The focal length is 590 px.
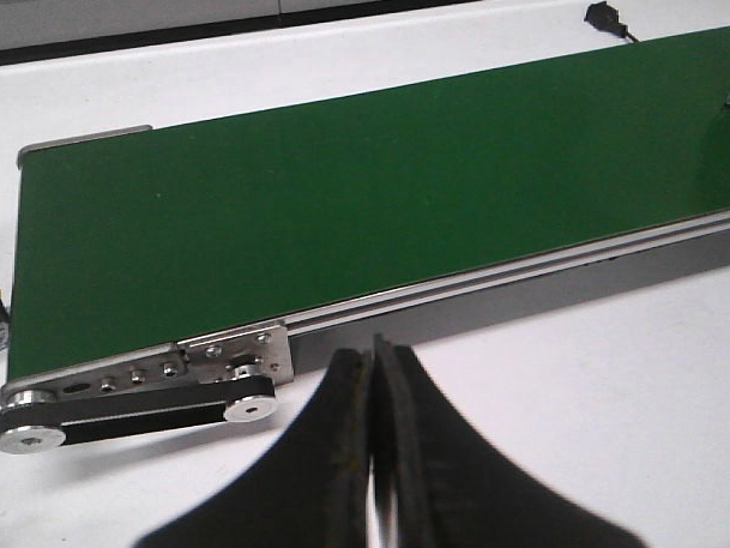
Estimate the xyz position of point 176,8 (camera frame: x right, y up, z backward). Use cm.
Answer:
(-16.6, 23.4, -51.5)

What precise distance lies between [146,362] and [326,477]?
9.34 inches

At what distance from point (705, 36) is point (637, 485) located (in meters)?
0.320

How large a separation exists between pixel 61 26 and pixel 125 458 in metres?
0.381

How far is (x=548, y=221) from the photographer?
32.9cm

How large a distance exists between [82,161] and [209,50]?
218 millimetres

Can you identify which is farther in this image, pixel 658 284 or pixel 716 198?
pixel 658 284

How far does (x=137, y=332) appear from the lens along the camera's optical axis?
0.290 metres

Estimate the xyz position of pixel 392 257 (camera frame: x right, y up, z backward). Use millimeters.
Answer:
(15, 9, -315)

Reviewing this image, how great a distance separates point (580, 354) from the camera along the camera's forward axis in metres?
0.364

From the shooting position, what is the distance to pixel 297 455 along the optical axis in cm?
7.7

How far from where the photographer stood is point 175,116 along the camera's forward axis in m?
0.475

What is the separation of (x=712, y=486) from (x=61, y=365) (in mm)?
339

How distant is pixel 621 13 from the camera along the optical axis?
561mm

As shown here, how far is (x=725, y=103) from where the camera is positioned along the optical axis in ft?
1.260

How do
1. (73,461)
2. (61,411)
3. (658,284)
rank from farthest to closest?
(658,284), (73,461), (61,411)

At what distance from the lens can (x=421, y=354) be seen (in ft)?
1.197

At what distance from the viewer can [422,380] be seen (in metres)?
0.101

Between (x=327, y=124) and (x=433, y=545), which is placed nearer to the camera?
(x=433, y=545)

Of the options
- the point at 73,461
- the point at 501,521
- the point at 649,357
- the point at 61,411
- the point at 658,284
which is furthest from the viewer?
the point at 658,284

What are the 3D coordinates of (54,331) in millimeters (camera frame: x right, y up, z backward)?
(-150, -28, -290)

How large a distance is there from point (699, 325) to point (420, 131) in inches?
8.48

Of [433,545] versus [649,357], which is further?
[649,357]
